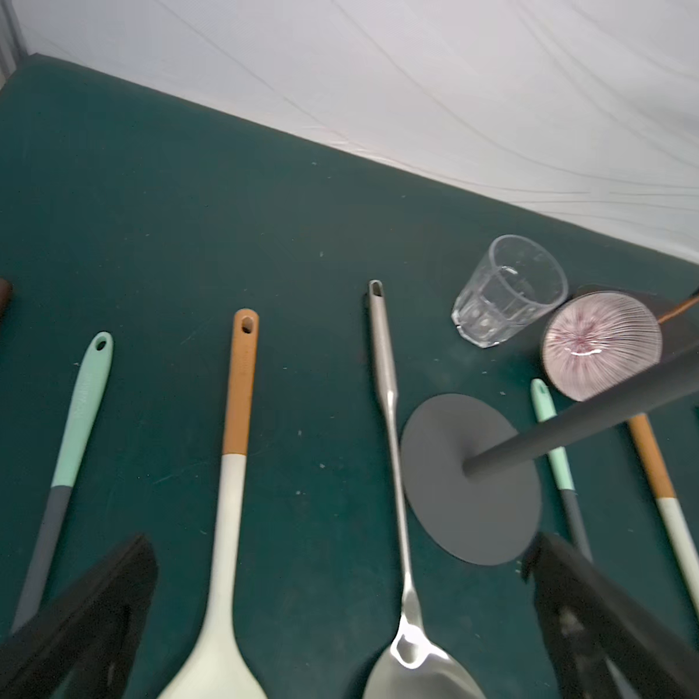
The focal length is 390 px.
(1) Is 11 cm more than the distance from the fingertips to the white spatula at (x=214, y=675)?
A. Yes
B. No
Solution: B
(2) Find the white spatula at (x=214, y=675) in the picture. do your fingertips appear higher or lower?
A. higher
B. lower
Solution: A
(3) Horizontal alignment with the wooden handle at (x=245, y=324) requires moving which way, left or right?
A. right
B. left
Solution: B
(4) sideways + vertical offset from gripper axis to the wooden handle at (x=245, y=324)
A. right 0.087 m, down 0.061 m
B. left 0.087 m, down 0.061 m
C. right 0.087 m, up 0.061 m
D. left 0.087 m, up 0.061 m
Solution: B
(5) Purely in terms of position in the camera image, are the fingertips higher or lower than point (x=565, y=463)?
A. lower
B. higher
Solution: A
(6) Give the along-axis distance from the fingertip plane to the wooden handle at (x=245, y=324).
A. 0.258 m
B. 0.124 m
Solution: A
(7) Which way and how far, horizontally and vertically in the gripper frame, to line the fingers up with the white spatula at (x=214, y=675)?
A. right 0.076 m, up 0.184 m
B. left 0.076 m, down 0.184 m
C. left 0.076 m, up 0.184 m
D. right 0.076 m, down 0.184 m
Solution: B
